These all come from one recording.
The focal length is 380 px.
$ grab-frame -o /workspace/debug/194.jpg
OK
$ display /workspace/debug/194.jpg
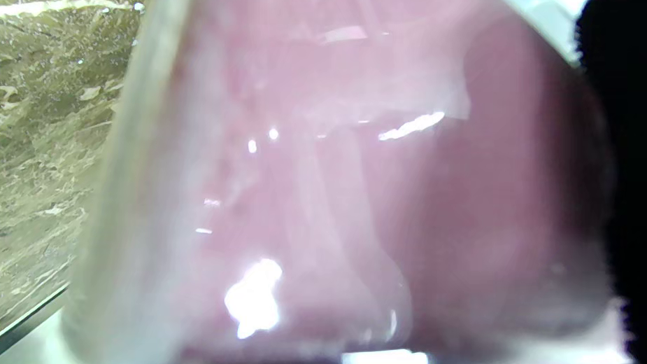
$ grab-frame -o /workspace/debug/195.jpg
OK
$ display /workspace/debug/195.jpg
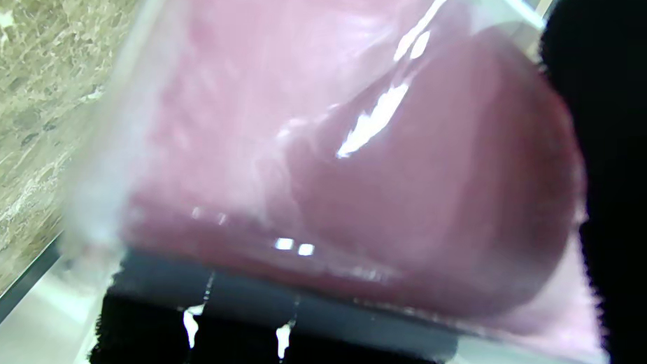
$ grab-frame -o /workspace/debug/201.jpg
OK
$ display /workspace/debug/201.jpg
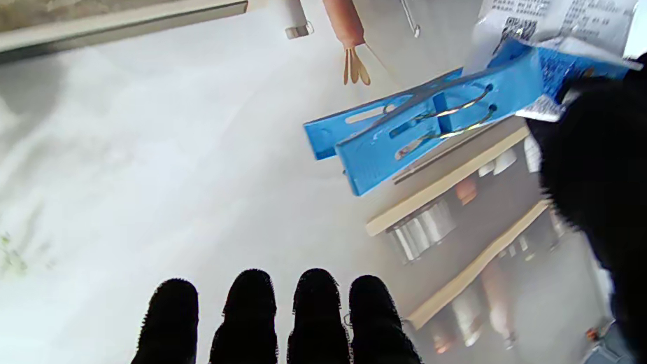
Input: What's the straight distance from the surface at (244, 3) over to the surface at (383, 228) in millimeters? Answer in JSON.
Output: {"estimate_mm": 453}
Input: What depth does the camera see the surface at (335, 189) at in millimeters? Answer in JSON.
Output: {"estimate_mm": 706}
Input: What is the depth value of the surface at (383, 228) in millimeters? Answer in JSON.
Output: {"estimate_mm": 731}
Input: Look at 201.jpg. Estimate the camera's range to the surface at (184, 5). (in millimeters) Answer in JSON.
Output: {"estimate_mm": 525}
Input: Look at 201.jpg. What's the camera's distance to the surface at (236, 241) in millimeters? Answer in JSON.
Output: {"estimate_mm": 611}
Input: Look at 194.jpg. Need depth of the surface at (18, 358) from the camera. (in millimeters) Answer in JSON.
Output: {"estimate_mm": 483}
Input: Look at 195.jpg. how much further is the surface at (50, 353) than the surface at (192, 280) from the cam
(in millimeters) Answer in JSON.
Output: {"estimate_mm": 388}
